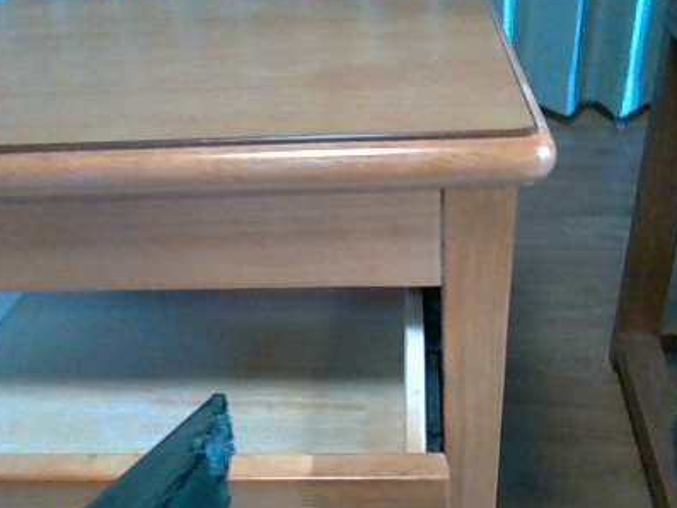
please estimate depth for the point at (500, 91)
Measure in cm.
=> 36.6cm
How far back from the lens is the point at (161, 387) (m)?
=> 0.481m
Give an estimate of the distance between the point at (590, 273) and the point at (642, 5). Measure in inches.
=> 30.5in
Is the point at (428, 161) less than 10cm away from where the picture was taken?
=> No
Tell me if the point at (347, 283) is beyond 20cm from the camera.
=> Yes
